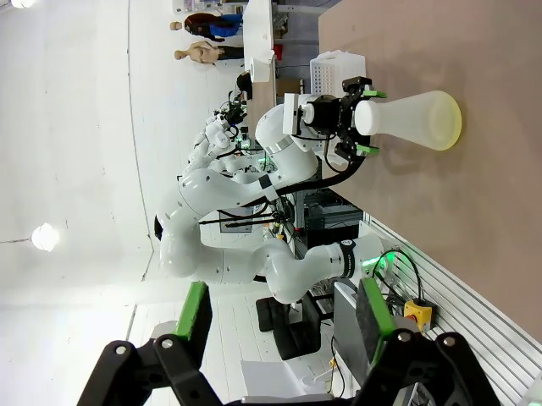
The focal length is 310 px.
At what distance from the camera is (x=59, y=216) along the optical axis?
4692 mm

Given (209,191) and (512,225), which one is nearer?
(512,225)

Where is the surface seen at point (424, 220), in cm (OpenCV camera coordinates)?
(29.8, 2.5, 55.1)

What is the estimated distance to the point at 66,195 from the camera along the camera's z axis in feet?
15.031

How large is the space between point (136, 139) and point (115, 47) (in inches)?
60.46

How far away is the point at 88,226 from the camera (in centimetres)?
490.1

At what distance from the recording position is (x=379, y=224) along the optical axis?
0.974m

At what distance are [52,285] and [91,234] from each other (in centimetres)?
121.8

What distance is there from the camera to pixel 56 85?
3.797 metres

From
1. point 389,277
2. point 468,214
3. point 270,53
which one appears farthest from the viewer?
point 270,53

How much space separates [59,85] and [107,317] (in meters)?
3.750

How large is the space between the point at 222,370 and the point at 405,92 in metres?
3.401

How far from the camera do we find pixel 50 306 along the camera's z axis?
12.661 feet

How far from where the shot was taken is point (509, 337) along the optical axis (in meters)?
0.454

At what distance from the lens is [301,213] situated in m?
2.042

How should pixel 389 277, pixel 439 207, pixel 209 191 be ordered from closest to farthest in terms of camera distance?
1. pixel 439 207
2. pixel 209 191
3. pixel 389 277

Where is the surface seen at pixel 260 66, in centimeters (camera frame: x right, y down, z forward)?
(-7.4, -83.1, 166.4)

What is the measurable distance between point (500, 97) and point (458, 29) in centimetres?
14.1

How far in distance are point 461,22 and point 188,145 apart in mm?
4736

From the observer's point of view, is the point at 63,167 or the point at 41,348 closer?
the point at 41,348

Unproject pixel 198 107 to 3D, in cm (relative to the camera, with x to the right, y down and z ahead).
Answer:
(-116.2, -156.4, 451.3)

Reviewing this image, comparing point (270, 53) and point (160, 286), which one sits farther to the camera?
point (160, 286)

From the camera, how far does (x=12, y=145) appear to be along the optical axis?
155.12 inches
